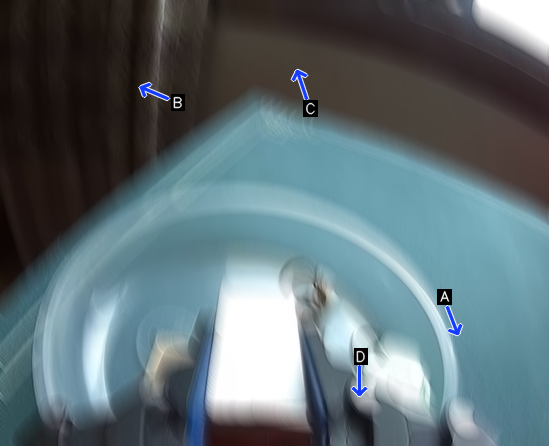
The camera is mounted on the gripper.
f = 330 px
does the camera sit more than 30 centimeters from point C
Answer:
Yes
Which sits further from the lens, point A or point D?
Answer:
Point A
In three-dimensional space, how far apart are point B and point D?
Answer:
71.1 centimeters
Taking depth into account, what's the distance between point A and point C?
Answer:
62.5 centimeters
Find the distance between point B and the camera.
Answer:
62.6 centimeters
